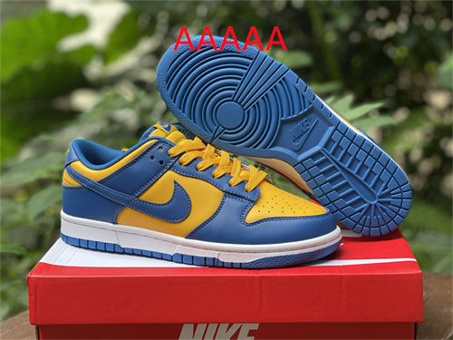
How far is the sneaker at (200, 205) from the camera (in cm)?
82.8
